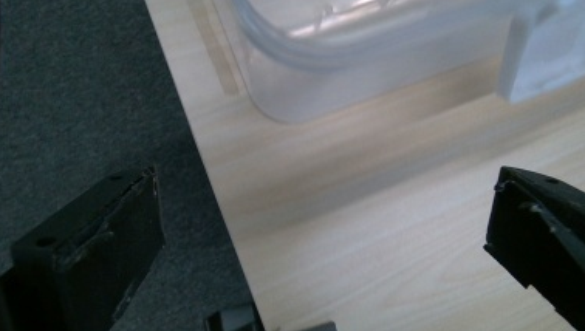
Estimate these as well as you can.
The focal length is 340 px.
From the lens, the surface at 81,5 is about 0.844 m away.
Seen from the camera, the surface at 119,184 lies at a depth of 0.079 m.
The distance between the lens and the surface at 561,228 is 0.068 m.
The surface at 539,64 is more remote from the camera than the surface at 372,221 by 0.034 m.
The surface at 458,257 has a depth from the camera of 0.219 m.
